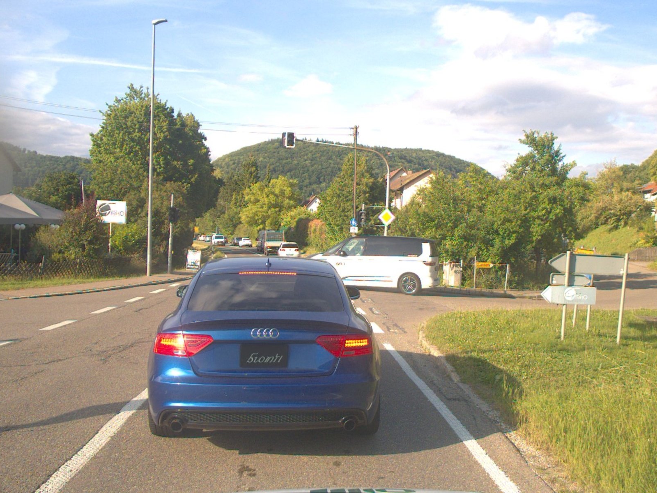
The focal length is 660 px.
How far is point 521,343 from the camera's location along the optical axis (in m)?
10.3

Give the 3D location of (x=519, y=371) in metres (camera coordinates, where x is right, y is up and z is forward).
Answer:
(2.29, -1.42, 7.95)

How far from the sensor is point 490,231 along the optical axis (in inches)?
1083

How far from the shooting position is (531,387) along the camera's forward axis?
7152mm

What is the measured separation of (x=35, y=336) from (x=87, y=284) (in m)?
12.2

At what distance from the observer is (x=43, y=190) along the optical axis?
48.5 meters

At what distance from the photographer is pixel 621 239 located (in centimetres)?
6098

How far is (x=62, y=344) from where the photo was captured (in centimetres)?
1043

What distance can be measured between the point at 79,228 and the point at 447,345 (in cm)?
2269

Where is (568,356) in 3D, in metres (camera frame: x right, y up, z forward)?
(3.43, -1.50, 9.51)

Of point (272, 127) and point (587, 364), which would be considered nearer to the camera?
point (587, 364)

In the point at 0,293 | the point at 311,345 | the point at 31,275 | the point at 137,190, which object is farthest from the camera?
the point at 137,190

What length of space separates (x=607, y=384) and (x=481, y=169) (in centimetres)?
2224

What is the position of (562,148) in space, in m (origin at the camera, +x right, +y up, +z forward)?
(10.08, 4.02, 28.55)

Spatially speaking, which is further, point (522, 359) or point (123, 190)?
point (123, 190)

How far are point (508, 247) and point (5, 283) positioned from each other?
63.2 feet

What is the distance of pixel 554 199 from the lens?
89.1ft

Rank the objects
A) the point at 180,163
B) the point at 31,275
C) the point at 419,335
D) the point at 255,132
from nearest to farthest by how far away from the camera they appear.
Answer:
the point at 419,335, the point at 31,275, the point at 255,132, the point at 180,163

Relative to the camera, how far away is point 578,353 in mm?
10259

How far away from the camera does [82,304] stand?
698 inches

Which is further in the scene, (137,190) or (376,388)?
(137,190)

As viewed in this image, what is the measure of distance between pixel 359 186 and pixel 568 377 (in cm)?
4539

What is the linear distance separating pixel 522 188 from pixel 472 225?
251 cm
